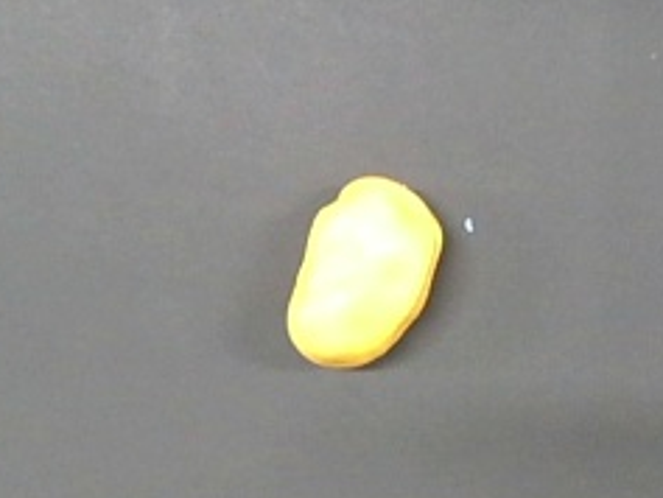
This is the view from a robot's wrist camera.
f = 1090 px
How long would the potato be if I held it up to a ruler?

Approximately 91 mm.

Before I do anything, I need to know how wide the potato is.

My estimate is 62 mm.

